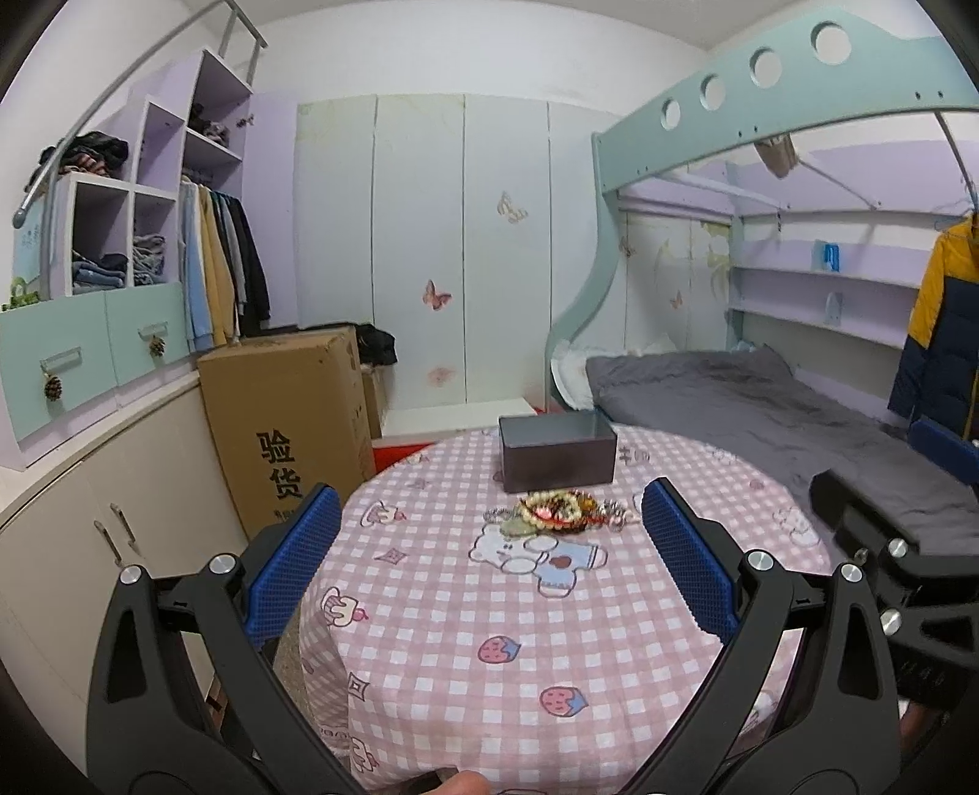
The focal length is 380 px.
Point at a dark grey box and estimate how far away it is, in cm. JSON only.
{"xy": [549, 451], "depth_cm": 43.7}
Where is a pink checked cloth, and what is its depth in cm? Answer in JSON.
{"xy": [542, 663], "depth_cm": 21.4}
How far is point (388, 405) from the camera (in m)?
1.656
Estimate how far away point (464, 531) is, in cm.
37.8
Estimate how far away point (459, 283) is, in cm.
159.4
